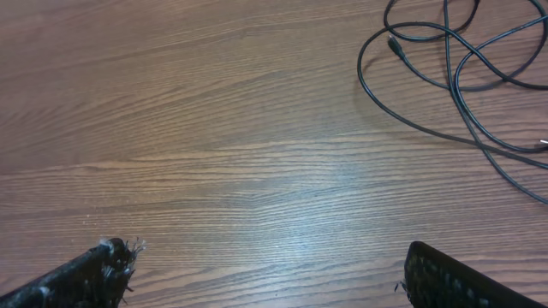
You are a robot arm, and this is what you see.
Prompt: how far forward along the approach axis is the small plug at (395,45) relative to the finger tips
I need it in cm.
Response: 36.5 centimeters

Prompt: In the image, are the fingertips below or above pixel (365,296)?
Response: Above

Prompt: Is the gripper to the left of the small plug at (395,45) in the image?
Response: Yes

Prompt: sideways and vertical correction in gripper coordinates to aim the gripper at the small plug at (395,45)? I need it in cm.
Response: 17.9 centimeters to the right, 4.6 centimeters up

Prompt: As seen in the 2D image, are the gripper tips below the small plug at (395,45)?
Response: Yes

